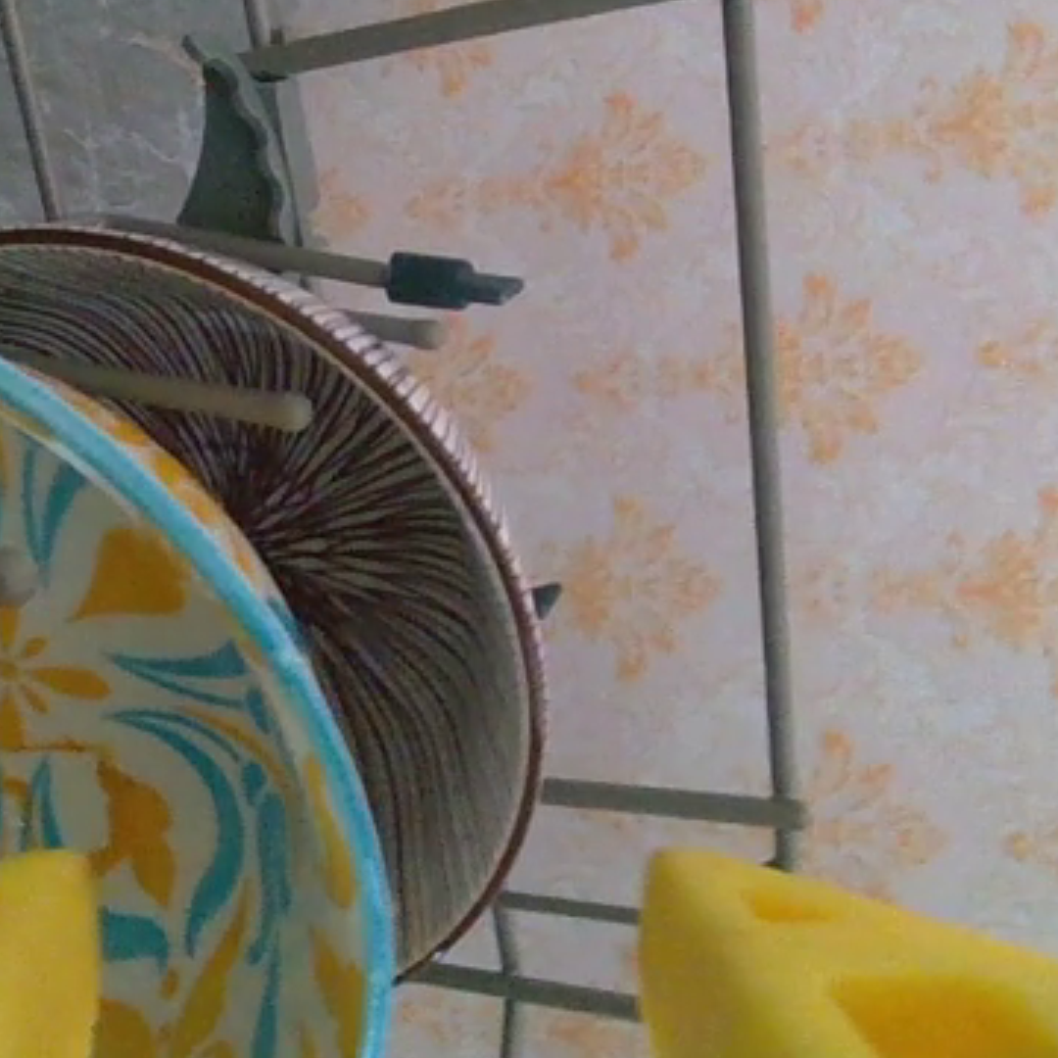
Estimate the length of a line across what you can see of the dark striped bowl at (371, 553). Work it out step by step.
Actual size ≈ 9.2 cm
Edges: (51, 224), (528, 828)
Apparent size = √((528 - 51)² + (828 - 224)²) = 770 px
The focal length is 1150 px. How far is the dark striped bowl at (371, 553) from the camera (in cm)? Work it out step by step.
Distance = focal length · actual size / apparent size = 1150 · 9.2 / 770 = 13.7 cm
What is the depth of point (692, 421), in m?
0.376
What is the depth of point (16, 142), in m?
0.260
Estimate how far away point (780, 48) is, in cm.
37.7
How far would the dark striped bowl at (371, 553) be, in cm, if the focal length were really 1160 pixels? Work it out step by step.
Distance = focal length · actual size / apparent size = 1160 · 9.2 / 770 = 13.9 cm
